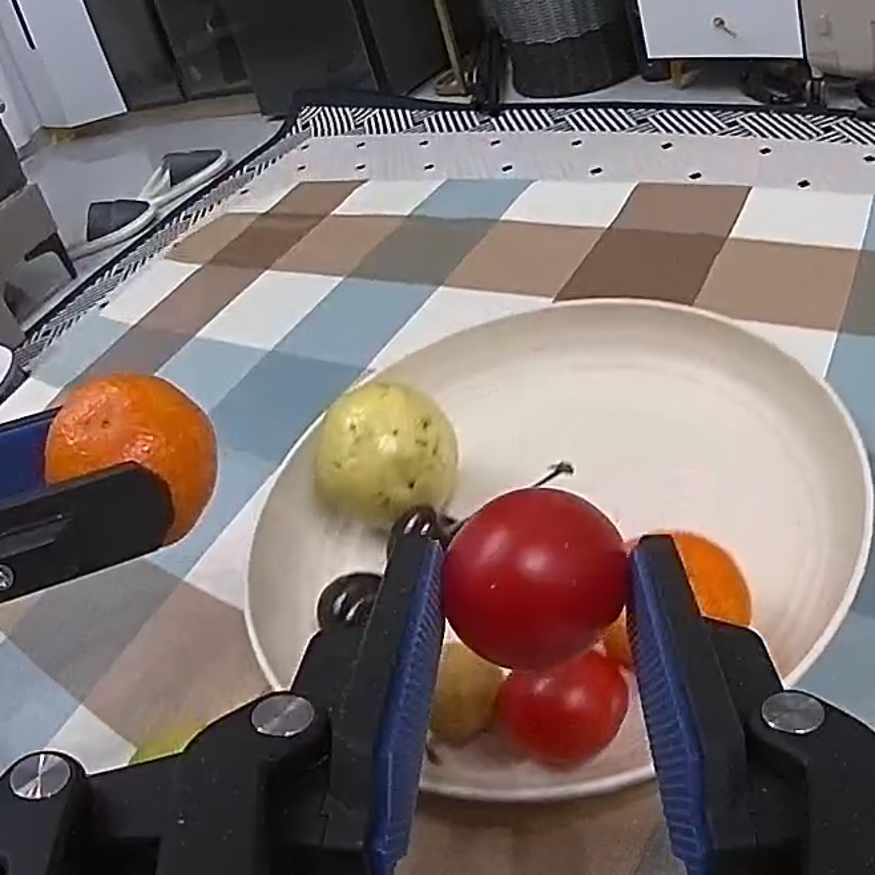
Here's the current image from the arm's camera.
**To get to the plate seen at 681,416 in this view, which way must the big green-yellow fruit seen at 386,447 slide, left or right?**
Right

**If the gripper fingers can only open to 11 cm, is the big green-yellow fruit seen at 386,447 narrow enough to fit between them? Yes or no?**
Yes

